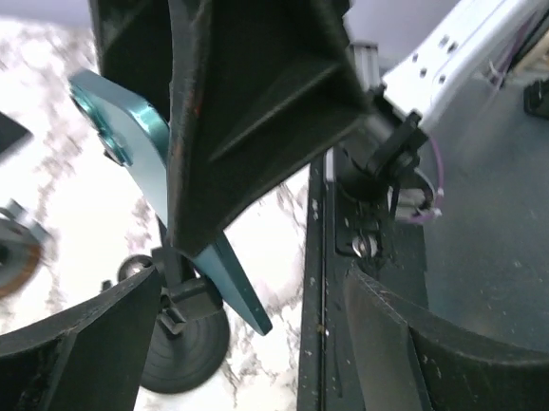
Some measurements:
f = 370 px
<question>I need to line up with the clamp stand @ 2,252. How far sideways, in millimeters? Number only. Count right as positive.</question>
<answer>-283</answer>
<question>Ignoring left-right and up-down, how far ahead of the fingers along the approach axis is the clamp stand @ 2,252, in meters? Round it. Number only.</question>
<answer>0.16</answer>
